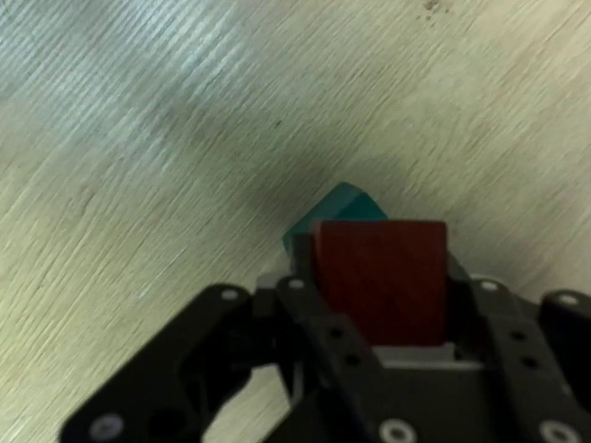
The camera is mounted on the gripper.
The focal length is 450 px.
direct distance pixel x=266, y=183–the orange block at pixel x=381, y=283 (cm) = 14
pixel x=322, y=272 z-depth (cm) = 14
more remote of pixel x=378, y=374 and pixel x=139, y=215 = pixel x=139, y=215
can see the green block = 1
